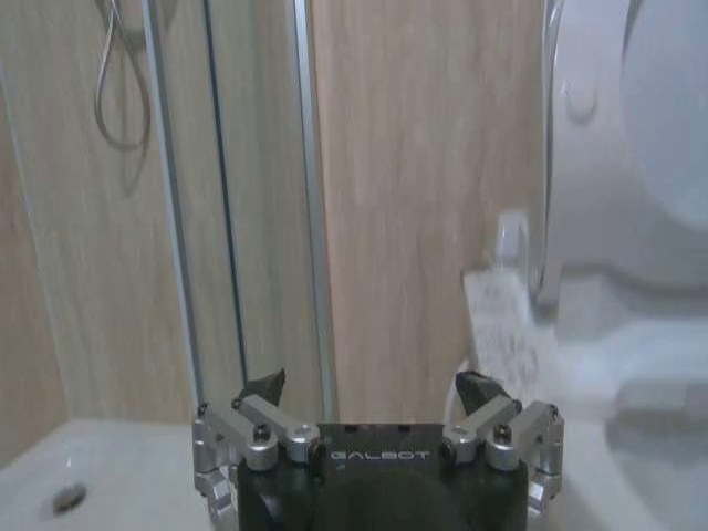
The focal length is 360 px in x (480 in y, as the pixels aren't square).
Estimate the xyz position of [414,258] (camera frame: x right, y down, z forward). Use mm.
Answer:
(135, -16, 813)

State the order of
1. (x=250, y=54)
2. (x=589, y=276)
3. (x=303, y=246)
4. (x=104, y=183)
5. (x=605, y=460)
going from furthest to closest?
1. (x=104, y=183)
2. (x=303, y=246)
3. (x=250, y=54)
4. (x=589, y=276)
5. (x=605, y=460)

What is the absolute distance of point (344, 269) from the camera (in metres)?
0.843

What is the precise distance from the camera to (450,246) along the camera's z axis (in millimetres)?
799

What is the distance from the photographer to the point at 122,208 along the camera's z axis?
3.104 ft

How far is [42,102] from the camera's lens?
951 millimetres

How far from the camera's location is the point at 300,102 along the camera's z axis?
0.752 m

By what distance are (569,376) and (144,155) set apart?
3.244 ft

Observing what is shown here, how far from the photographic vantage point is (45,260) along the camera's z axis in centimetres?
101.1

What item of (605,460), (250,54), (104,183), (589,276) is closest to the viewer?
(605,460)

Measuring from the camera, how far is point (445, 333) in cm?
82.9

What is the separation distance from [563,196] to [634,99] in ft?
0.542

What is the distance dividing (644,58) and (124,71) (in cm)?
107.0

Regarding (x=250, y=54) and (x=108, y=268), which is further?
(x=108, y=268)

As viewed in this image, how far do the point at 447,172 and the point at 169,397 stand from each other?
862mm

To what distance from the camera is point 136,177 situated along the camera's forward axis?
93.1cm

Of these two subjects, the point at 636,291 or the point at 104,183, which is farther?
the point at 104,183

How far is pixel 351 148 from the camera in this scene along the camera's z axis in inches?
32.18

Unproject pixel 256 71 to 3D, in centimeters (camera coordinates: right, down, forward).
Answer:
(-16.5, -24.7, 60.3)

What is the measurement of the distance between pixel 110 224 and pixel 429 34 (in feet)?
2.890

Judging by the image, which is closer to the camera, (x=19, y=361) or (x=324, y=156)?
(x=324, y=156)

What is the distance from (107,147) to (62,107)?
0.486 feet

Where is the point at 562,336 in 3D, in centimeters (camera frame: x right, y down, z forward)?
(27.8, 7.0, 47.5)
